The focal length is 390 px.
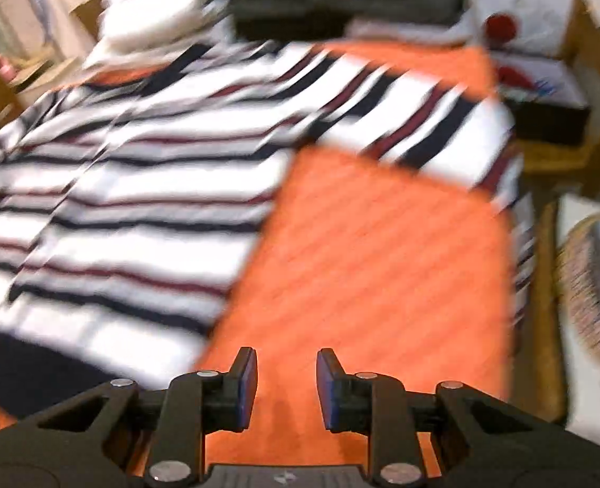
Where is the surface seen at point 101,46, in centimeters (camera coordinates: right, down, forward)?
(-34.4, -35.2, 56.8)

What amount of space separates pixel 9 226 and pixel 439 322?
459 millimetres

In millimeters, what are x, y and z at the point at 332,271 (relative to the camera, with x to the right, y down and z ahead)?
(21, 18, 254)

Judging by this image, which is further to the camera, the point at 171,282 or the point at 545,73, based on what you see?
the point at 545,73

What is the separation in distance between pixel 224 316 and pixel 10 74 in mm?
3503

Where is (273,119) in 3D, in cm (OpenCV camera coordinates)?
(-2.4, -11.6, 35.4)

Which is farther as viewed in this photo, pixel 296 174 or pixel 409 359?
pixel 296 174

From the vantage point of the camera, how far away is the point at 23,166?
17.07 inches

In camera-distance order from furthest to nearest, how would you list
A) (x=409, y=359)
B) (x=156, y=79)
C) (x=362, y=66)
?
1. (x=156, y=79)
2. (x=362, y=66)
3. (x=409, y=359)

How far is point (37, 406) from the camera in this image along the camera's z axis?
0.219 meters

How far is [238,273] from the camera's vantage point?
0.264 metres

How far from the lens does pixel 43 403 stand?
22.0 centimetres

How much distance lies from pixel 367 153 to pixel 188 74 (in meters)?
0.273

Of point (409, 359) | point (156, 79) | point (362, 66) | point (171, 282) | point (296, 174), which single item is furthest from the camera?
point (156, 79)

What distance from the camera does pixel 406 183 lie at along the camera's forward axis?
0.950 feet

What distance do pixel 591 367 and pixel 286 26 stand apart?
2.179 ft

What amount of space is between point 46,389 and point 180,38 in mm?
499

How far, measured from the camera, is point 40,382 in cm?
23.1

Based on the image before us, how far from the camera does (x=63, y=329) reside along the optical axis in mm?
256

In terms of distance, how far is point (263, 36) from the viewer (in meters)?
0.501

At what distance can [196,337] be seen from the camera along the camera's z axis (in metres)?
0.235

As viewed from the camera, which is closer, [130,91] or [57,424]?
[57,424]

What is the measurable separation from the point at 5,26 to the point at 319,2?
3.561 m
